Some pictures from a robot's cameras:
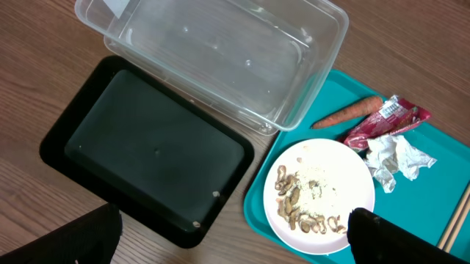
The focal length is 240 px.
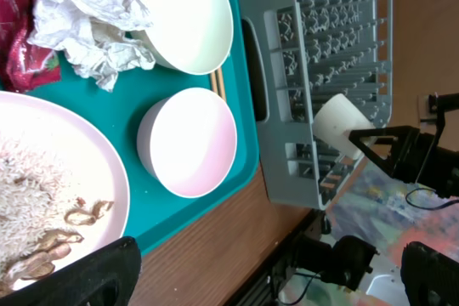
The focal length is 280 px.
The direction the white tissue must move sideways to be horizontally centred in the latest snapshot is right.
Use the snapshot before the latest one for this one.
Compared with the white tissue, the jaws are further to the left in the image.
